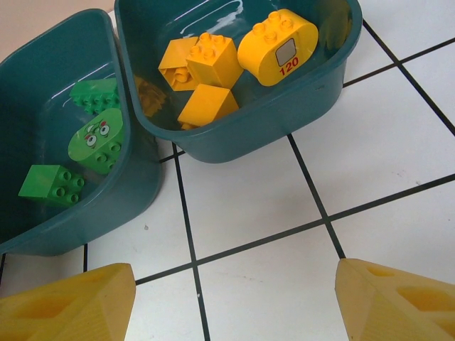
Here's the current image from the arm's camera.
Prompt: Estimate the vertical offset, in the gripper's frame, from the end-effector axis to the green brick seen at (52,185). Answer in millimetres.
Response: Down by 47 millimeters.

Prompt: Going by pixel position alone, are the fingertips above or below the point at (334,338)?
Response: Above.

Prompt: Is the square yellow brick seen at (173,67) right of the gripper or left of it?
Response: Left.

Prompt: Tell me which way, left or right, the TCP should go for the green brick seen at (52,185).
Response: Left.

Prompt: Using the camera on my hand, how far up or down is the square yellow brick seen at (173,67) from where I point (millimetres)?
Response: Up by 44 millimeters.

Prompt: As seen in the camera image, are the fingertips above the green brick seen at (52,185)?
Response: No.

